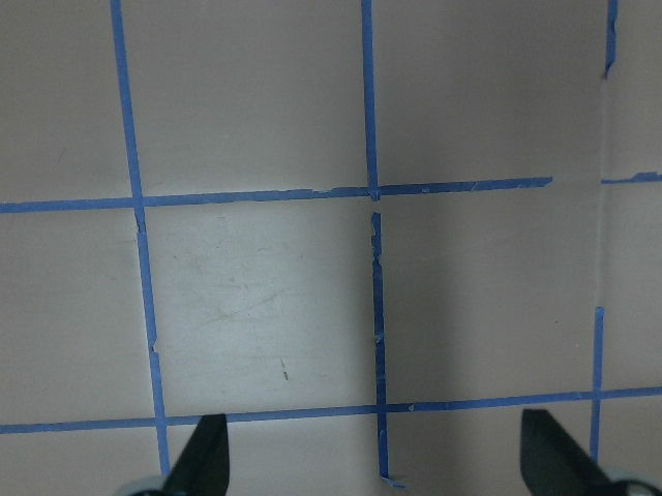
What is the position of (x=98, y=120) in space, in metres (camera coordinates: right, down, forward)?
(-0.234, -0.124, 0.470)

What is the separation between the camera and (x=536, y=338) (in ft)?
1.73

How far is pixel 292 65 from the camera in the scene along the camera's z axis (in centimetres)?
46.7

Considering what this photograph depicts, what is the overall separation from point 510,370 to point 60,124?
530mm

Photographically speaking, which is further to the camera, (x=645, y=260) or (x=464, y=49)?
(x=645, y=260)

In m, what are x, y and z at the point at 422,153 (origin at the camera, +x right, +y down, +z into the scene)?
(0.084, -0.095, 0.488)

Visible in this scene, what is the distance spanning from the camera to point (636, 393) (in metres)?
0.54

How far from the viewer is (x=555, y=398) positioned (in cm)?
54.1

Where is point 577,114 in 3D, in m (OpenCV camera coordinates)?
(0.240, -0.134, 0.487)

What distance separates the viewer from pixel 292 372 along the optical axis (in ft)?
1.72

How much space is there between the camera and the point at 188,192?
1.594 ft

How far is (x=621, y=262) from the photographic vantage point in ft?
1.70

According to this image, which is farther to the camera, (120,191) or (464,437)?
(464,437)

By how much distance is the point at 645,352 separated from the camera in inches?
21.13

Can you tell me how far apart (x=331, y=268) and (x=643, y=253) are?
335 millimetres

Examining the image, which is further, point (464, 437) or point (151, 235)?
point (464, 437)

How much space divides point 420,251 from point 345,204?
0.09 metres

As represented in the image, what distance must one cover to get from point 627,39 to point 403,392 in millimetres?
426

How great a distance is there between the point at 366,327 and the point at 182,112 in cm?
28.7

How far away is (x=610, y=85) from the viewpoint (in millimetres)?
482

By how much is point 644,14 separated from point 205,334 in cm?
54.7
